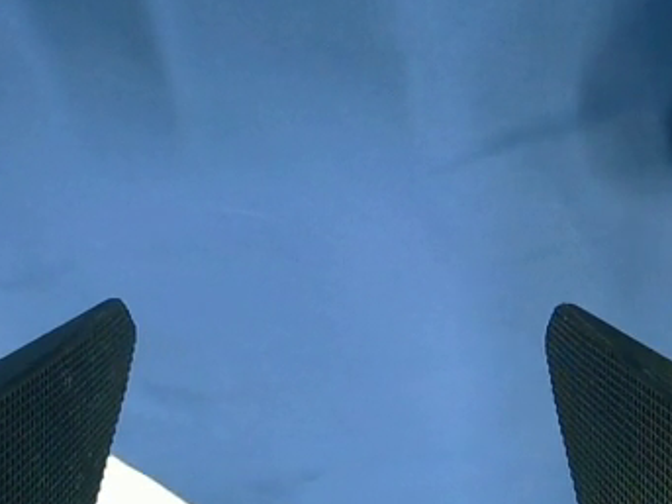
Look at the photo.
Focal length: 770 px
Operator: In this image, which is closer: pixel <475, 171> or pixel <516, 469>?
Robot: Pixel <475, 171>.
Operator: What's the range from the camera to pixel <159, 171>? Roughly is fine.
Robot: 0.19 metres.
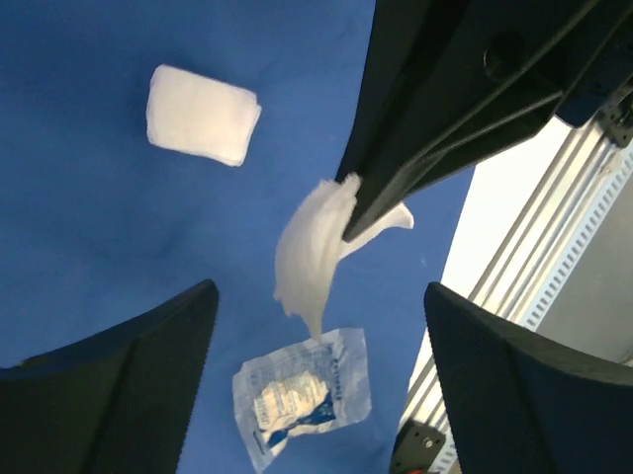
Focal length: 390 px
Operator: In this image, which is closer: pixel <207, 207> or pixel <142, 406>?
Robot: Pixel <142, 406>.
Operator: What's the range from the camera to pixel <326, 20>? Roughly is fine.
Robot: 0.28 metres.
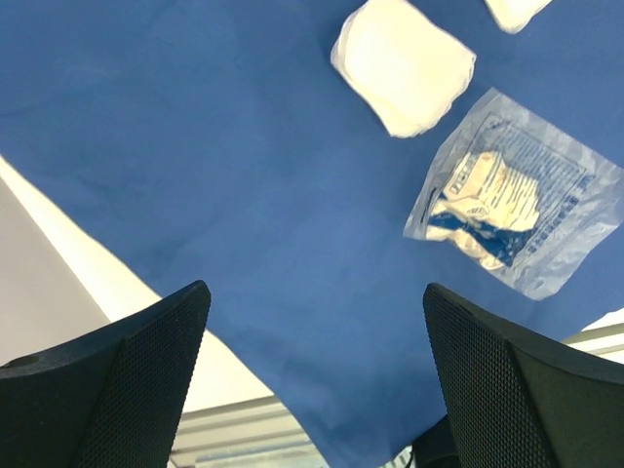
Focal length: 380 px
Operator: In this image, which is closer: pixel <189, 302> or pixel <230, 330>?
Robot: Pixel <189, 302>.
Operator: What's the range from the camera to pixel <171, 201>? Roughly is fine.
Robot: 0.28 metres.
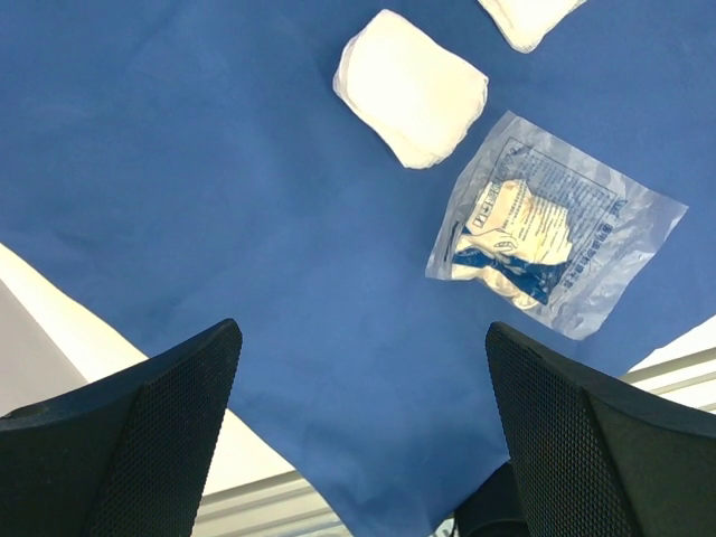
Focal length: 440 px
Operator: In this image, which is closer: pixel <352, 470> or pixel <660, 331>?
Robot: Pixel <660, 331>.
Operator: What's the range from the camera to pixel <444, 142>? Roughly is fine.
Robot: 0.24 metres.
